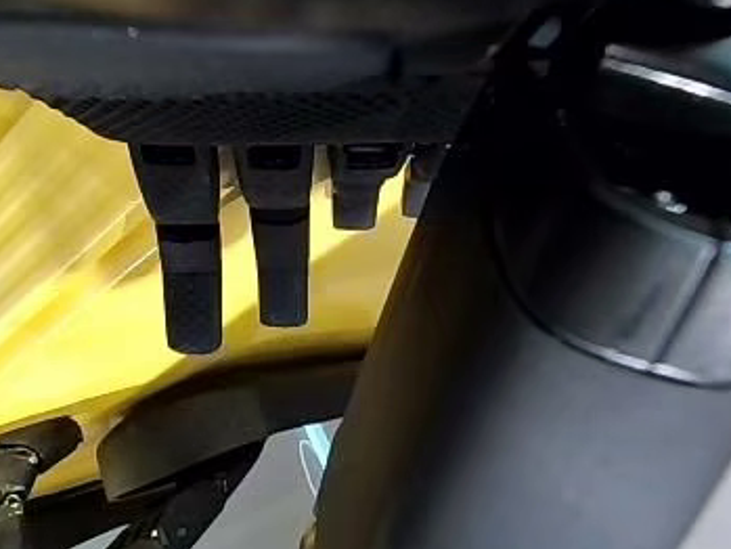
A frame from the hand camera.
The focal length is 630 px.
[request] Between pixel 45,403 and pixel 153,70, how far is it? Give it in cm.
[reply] I'd say 24.1 centimetres.
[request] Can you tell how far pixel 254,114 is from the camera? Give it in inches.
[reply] Its depth is about 2.9 inches.
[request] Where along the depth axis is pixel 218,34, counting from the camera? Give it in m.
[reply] It's 0.055 metres away.
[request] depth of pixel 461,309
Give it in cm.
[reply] Maybe 6.4 centimetres.
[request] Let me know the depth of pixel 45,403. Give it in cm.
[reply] The depth is 25.9 centimetres.
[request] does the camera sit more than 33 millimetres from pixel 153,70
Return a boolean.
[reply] true
